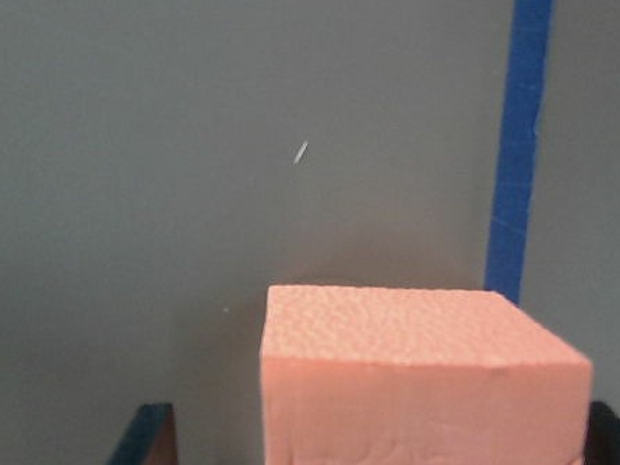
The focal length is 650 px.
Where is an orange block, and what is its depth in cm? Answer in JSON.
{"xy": [427, 409], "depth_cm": 11.3}
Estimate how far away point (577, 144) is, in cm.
16.6
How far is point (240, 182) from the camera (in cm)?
16.4
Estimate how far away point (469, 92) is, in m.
0.163
